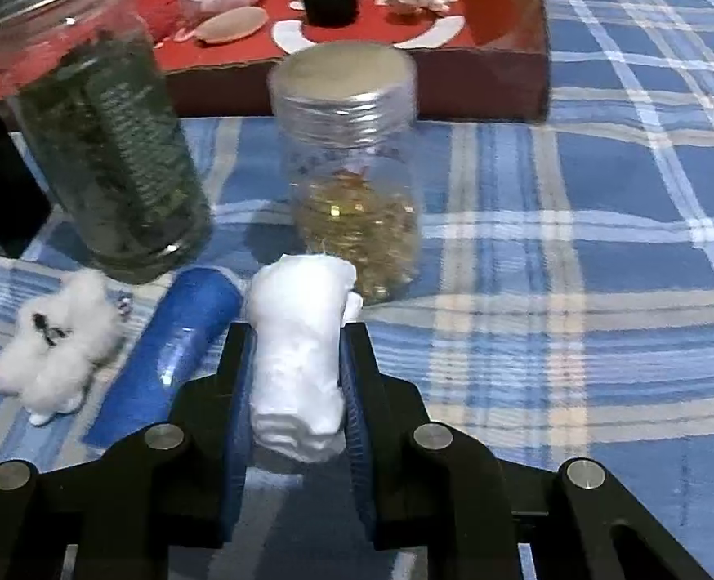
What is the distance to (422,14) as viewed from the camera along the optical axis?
0.33 metres

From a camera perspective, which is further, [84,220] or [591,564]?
[84,220]

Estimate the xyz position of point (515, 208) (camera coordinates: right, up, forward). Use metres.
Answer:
(0.064, 0.030, 0.192)

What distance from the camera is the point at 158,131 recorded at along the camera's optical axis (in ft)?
0.51

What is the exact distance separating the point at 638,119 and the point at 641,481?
0.601 feet

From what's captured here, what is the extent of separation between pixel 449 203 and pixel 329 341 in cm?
10.4

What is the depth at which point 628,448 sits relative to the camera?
5.04 inches

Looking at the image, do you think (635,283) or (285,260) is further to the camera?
(635,283)

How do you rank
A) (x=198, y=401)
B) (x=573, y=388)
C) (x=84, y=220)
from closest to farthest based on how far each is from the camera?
1. (x=198, y=401)
2. (x=573, y=388)
3. (x=84, y=220)

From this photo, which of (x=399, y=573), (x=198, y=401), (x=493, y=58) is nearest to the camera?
(x=198, y=401)

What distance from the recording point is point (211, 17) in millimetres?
352

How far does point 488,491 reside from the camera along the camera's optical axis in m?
0.07

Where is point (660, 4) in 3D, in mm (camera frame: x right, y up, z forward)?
(269, 223, 320)

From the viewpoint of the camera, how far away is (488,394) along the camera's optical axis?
147 mm

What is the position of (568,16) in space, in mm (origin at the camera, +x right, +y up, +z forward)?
(164, 192, 309)

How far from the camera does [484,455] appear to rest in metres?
0.08

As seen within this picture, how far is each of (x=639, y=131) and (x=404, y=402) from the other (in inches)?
8.04

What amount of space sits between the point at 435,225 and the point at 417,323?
0.154ft

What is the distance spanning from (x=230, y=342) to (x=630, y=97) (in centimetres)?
24.8

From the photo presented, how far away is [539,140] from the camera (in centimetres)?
21.4

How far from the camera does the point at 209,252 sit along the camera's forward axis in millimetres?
195

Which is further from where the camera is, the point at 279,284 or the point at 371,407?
the point at 279,284

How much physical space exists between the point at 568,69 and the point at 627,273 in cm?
15.7
